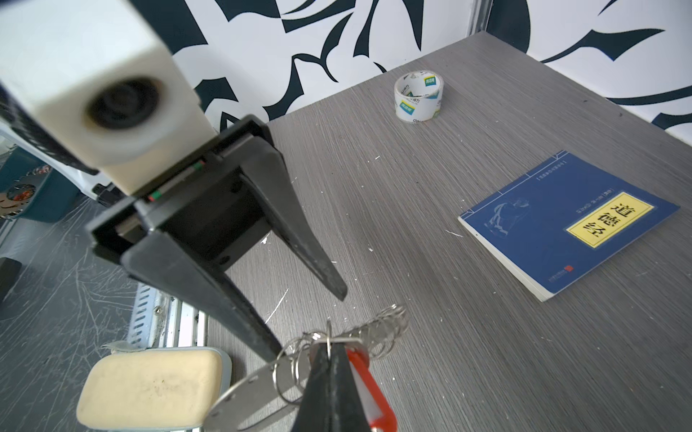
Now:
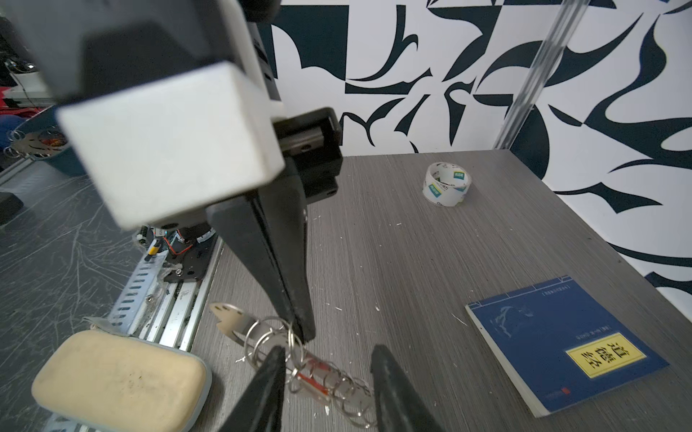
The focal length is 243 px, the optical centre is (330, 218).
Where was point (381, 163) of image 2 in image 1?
[348, 98]
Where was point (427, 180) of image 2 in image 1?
[396, 100]
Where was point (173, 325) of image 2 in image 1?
[185, 326]
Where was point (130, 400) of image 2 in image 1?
[160, 402]
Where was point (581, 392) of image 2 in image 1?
[586, 264]
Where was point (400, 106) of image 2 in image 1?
[351, 24]
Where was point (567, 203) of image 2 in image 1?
[557, 69]
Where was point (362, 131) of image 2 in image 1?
[319, 70]
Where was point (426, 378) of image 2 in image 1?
[429, 299]
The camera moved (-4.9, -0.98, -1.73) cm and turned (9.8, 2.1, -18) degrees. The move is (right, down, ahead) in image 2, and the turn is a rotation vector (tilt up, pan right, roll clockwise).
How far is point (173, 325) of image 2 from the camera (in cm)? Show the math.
Same point in image 1: (185, 326)
Lens distortion: small, but non-square pixels can throw off triangulation
Estimated depth ≈ 34.4 cm
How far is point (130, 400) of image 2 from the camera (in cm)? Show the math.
Same point in image 1: (160, 402)
Lens distortion: small, but non-square pixels can throw off triangulation
Estimated depth ≈ 24.5 cm
